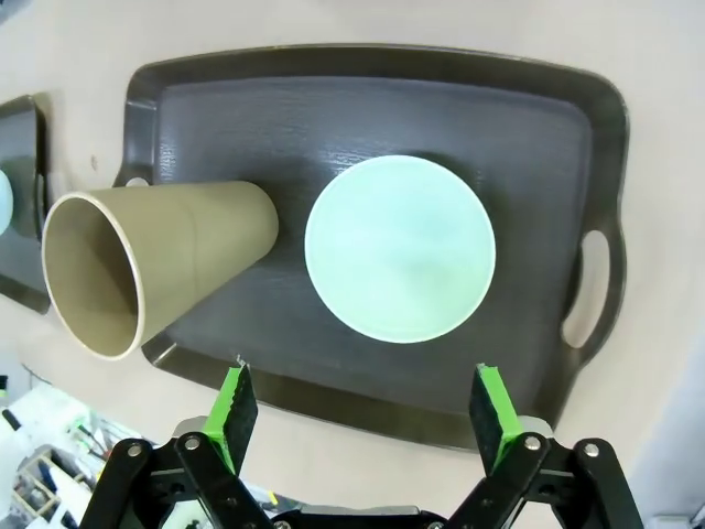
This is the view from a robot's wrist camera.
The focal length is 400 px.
Of the two, the mint green bowl at <398, 248> and the taupe-brown cup at <143, 265>, the one nearest the camera is the taupe-brown cup.
Of the two, point <12, 273> and point <620, 40>, the one nearest the camera is point <620, 40>.
Of the two, point <332, 377> and point <52, 425>, the one nearest the camera is point <332, 377>.
Of the two, point <653, 78> and point <640, 291>, the one nearest the camera is point <653, 78>.
The mint green bowl at <398, 248> lies at a distance from the taupe-brown cup at <143, 265> of about 171 millimetres.
